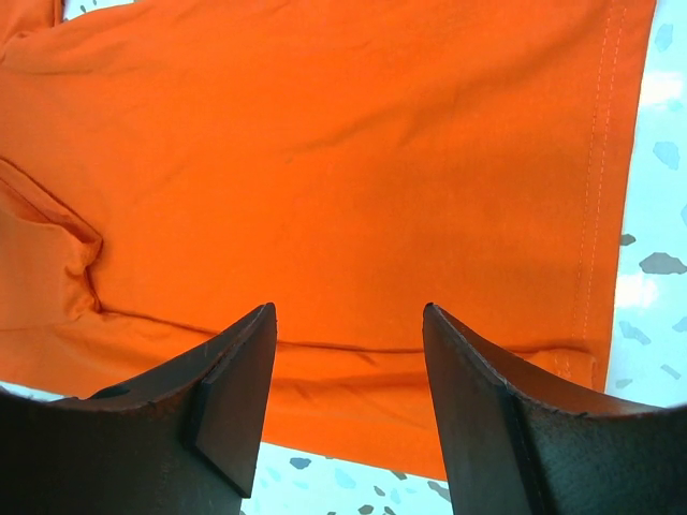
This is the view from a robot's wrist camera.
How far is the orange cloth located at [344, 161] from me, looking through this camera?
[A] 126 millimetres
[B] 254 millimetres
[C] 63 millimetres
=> B
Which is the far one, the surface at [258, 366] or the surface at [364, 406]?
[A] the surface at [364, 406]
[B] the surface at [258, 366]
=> A
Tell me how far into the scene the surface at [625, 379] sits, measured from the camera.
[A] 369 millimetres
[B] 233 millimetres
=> B
